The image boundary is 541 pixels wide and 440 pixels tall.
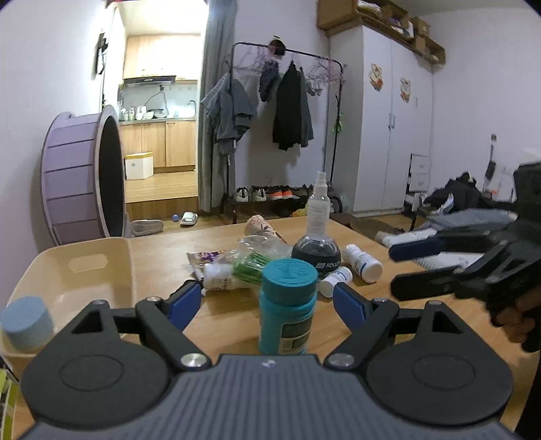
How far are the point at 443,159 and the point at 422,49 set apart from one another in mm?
1275

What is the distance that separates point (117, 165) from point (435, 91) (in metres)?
3.242

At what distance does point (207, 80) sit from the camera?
1.749 meters

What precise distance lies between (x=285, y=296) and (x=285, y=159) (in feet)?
7.314

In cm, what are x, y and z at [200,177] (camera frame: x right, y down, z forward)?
(-56.7, -41.9, 203.0)

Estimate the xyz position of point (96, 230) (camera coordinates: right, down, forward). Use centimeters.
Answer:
(-72.4, 1.4, 88.9)

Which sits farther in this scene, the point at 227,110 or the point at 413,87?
the point at 413,87

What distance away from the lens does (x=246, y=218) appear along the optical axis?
214.2cm

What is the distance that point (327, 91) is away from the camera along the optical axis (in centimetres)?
219.8

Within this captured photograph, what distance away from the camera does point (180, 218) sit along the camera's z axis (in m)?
2.083

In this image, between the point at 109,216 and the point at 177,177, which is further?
the point at 177,177

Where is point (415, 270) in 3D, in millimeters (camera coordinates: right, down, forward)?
(254, 74, 379)

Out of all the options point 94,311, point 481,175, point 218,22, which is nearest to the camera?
point 94,311

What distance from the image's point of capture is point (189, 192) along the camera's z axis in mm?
2259

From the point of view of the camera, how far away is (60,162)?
2.435 ft

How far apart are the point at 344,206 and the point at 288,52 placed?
152.7 centimetres

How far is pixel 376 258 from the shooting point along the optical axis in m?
0.418

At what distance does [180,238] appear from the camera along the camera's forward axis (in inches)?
18.13

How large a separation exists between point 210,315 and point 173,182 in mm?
2702

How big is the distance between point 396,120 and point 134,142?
325.4 cm

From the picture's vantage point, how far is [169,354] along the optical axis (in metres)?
0.061

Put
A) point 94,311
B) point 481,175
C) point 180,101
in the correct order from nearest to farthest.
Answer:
1. point 94,311
2. point 481,175
3. point 180,101

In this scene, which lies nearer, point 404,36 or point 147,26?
point 404,36
